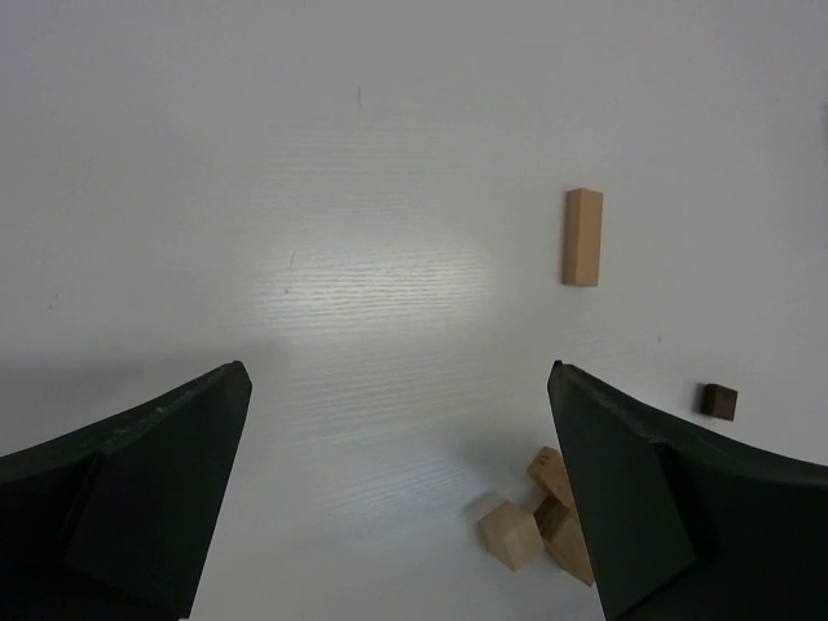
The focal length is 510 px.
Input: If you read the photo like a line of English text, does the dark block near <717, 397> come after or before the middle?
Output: after
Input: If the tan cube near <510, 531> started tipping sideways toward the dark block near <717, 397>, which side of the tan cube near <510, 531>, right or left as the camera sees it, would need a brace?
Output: right
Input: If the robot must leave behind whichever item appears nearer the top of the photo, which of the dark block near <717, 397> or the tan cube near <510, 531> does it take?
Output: the tan cube
